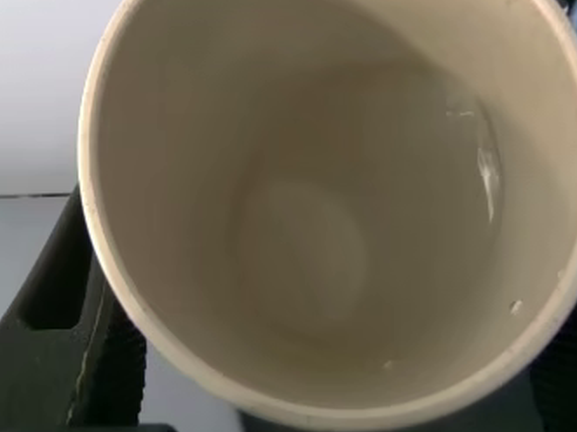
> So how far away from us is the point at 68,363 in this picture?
Approximately 0.073 m
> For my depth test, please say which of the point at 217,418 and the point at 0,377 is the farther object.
The point at 217,418
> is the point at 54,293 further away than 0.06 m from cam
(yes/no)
Yes
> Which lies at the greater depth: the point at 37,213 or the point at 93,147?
The point at 37,213
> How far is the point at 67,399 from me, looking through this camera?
Approximately 0.069 m
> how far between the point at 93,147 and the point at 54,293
Approximately 0.026 m
